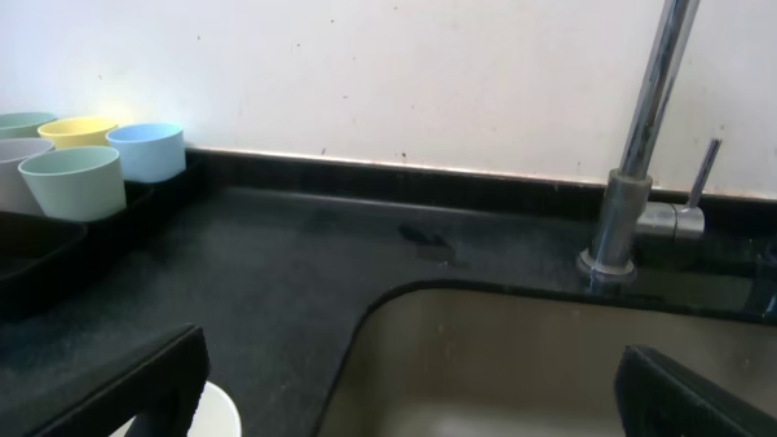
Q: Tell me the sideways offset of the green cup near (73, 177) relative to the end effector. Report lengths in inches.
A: 12.1 in left, more or less.
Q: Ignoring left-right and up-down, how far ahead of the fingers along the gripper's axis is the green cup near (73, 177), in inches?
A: Roughly 10.5 in ahead of the tips.
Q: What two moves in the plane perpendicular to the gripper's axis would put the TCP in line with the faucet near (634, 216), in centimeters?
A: Move 19.3 cm right and 10.8 cm down.
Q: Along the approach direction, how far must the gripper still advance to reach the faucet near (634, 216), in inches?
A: Approx. 10.3 in.
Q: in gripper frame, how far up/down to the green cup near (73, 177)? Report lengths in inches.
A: Move 3.0 in down.
